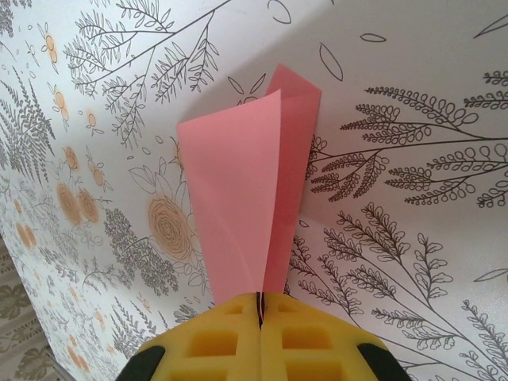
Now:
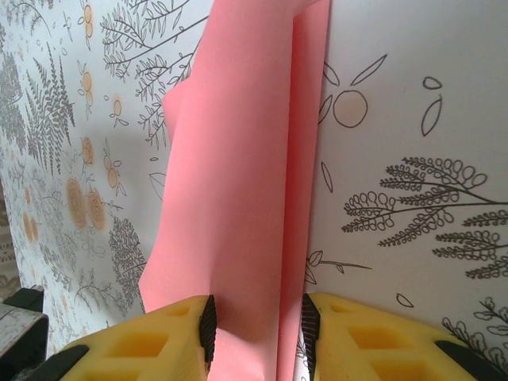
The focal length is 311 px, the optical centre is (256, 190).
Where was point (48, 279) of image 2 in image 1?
[54, 277]
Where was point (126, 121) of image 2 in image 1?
[101, 130]
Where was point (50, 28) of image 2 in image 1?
[14, 54]
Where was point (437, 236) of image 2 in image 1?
[311, 181]
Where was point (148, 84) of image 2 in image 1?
[114, 99]
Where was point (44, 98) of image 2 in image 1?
[19, 117]
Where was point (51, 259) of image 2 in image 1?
[53, 259]
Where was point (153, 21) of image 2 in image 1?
[109, 50]
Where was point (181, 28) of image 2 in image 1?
[133, 56]
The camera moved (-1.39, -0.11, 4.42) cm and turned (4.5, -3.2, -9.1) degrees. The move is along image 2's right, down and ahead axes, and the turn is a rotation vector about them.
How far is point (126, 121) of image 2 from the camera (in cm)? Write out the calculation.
Same point in image 1: (101, 130)
Lens distortion: small
Without the rotation = (101, 130) rotated by (-4.5, 3.2, 9.1) degrees = (133, 135)
Disparity in y = 135 − 121 = 14 px
Pixels from centre = 135 − 190 = -55 px
Depth = (focal length × move down − pixels from centre × move ahead) / disparity = (311 × (-0.11) − (-55) × 4.42) / 14 = (-34.21 − (-243.1)) / 14 = 208.89 / 14 = 14.9 cm
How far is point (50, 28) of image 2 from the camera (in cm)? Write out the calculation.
Same point in image 1: (14, 54)
Lens distortion: small
Without the rotation = (14, 54) rotated by (-4.5, 3.2, 9.1) degrees = (69, 54)
Disparity in y = 54 − 28 = 26 px
Pixels from centre = 54 − 190 = -136 px
Depth = (focal length × move down − pixels from centre × move ahead) / disparity = (311 × (-0.11) − (-136) × 4.42) / 26 = (-34.21 − (-601.12)) / 26 = 566.91 / 26 = 21.8 cm
